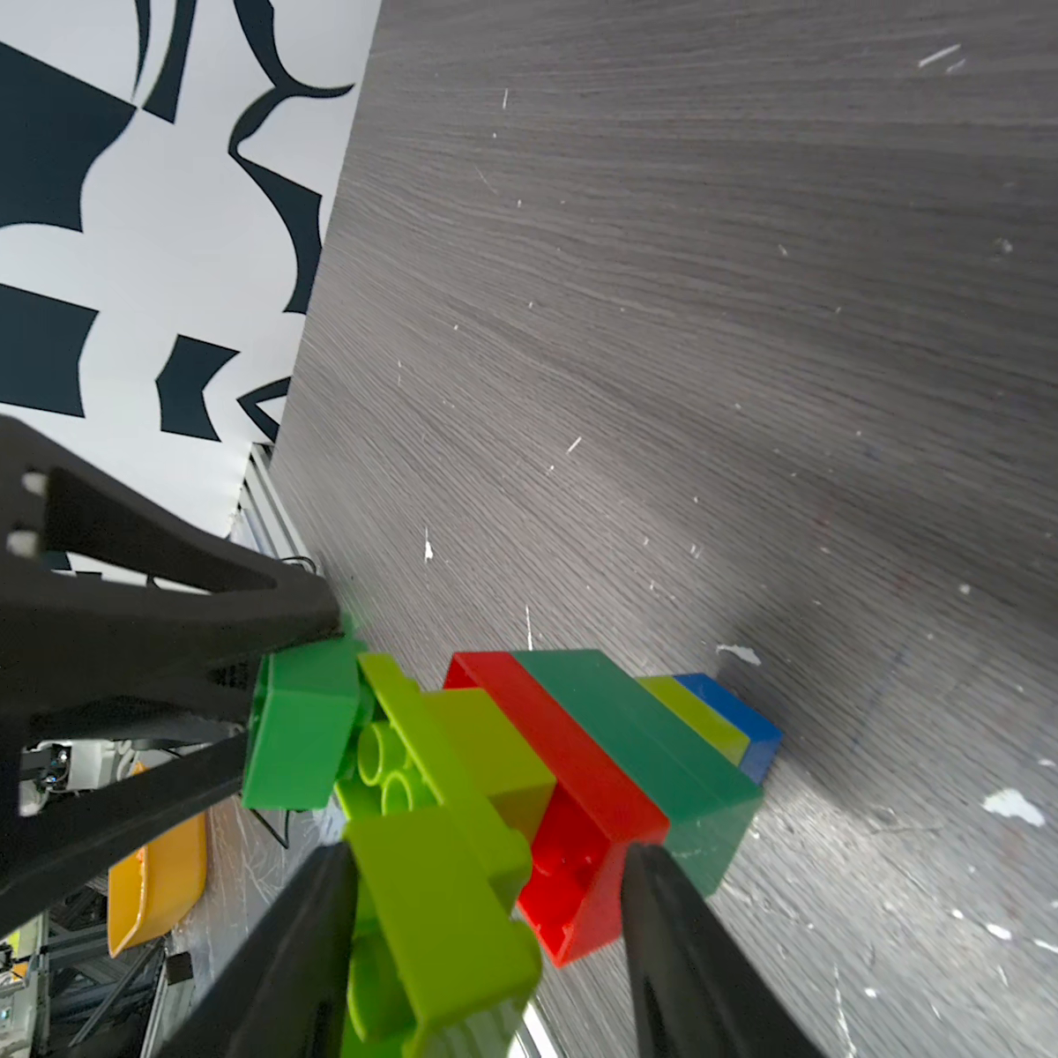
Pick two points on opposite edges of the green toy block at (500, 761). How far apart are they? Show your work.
True span ~ 3.5 cm
Opposite edges: (445, 691), (542, 815)
Span in the image = sqrt((542 - 445)**2 + (815 - 691)**2) = 157 px
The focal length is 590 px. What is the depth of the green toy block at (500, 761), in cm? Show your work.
Distance from the camera = focal length * true span / span in the image = 590 * 3.5 / 157 = 13.2 cm
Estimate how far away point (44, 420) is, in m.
0.59
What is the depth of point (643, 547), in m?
0.24
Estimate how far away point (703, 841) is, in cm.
13.9
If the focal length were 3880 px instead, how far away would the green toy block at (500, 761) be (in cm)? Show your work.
Distance from the camera = focal length * true span / span in the image = 3880 * 3.5 / 157 = 86.5 cm
